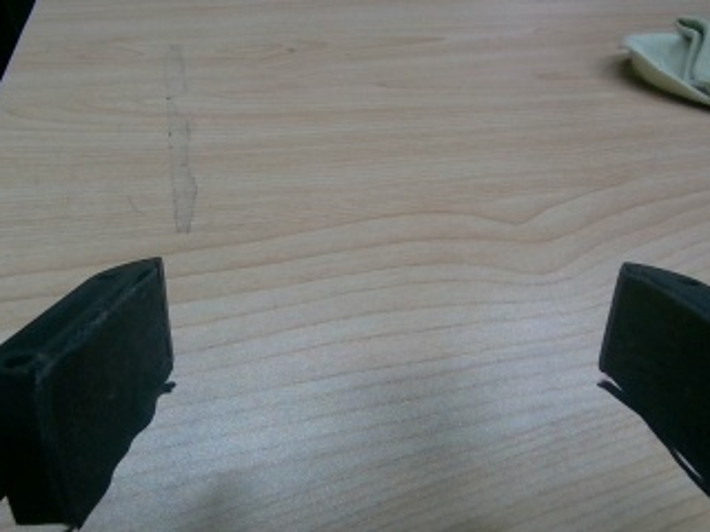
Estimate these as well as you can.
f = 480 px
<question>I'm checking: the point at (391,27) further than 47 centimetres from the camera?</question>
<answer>no</answer>
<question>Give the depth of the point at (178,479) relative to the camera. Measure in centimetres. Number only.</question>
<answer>10.9</answer>
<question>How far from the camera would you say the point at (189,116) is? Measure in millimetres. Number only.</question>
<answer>214</answer>
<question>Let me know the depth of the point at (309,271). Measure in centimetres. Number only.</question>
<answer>15.7</answer>
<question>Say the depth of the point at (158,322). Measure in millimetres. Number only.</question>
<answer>83</answer>
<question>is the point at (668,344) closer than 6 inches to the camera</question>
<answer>yes</answer>
